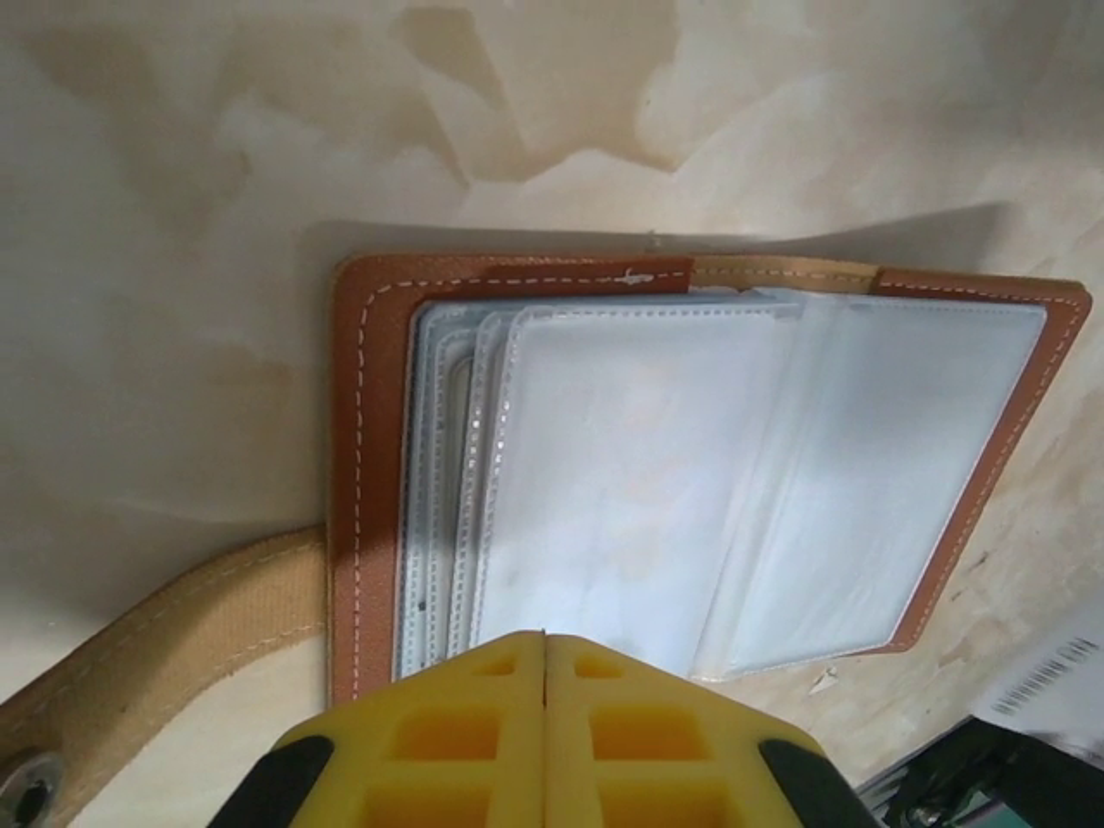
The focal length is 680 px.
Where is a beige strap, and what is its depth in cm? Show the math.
Pixel: (254, 599)
Opposite edges: (131, 608), (195, 694)
Apparent size = sqrt((195 - 131)^2 + (694 - 608)^2) = 107 px
Real size ≈ 1.5 cm
Distance = focal length * real size / apparent size = 680 * 1.5 / 107 = 9.5 cm
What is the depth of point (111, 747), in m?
0.080
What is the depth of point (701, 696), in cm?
7.3
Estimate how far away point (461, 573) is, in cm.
10.8
